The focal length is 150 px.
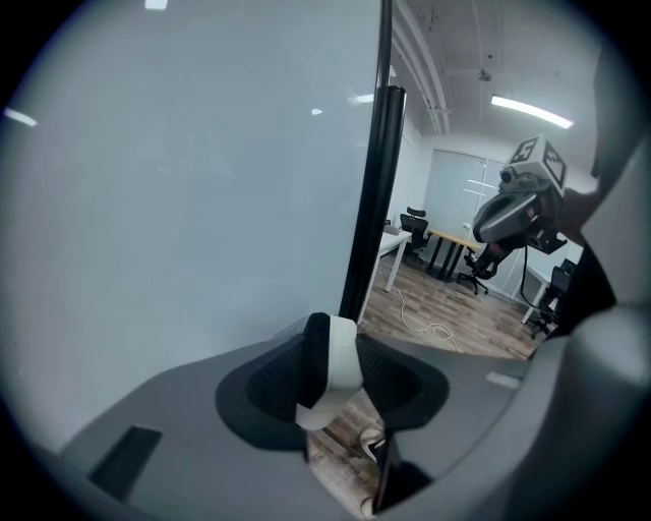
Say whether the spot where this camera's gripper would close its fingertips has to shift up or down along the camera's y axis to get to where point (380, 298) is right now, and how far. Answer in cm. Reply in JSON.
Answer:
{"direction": "down", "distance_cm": 41.0}

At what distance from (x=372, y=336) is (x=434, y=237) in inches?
130.05

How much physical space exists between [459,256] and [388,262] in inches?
54.20

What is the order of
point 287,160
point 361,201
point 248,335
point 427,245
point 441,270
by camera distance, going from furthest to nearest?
point 427,245 → point 441,270 → point 361,201 → point 248,335 → point 287,160

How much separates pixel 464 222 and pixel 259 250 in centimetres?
361.0

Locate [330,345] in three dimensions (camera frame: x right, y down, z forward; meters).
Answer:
(0.002, 0.061, 0.100)

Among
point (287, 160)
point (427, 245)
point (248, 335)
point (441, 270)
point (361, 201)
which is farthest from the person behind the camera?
point (427, 245)

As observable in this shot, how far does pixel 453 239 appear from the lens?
2100 millimetres

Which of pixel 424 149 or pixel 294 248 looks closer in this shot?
pixel 294 248

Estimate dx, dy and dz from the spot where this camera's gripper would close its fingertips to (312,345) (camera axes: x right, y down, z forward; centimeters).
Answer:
(-1.8, 0.7, -1.1)

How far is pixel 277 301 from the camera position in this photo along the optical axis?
9.7cm

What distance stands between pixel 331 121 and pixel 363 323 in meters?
1.507

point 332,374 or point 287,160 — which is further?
point 332,374

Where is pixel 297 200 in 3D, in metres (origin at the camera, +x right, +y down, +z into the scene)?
(-0.016, -0.033, 0.081)

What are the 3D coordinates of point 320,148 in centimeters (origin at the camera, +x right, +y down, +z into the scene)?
(-0.3, -6.5, 7.8)

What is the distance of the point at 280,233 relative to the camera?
81 millimetres

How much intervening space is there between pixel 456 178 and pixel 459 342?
9.502ft

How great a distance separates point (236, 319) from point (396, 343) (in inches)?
3.82

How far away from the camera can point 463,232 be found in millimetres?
2410

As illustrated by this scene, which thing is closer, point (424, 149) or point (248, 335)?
point (248, 335)

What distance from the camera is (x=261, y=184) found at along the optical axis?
0.206ft

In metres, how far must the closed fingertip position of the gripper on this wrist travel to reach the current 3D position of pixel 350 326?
0.010

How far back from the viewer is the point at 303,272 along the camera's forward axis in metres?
0.107

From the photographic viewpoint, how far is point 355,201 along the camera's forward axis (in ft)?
0.408

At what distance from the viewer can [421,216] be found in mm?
2399

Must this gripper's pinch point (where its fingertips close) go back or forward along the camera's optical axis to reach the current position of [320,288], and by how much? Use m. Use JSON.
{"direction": "forward", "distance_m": 0.021}

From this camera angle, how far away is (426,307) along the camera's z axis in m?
1.636
